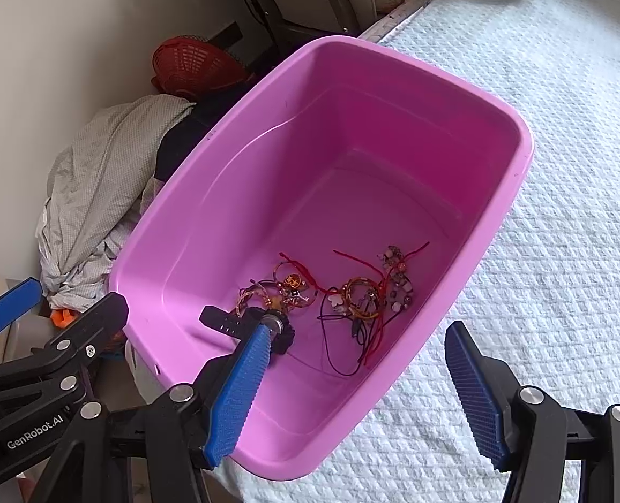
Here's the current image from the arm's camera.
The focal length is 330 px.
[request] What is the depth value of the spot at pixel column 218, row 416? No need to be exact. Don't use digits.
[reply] eight centimetres
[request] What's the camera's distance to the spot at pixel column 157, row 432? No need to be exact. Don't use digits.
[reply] seven centimetres
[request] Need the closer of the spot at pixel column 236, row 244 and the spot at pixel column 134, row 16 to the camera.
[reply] the spot at pixel column 236, row 244
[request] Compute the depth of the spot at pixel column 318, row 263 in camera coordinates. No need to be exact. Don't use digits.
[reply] forty-two centimetres
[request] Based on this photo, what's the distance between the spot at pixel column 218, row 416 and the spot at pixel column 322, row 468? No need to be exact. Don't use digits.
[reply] thirty-five centimetres
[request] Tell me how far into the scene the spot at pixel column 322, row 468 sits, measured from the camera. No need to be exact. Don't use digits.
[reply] thirty-five centimetres
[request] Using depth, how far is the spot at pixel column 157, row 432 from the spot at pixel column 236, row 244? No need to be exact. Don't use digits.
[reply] thirty-four centimetres
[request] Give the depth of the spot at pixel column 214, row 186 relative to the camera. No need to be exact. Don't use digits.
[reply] thirty-three centimetres
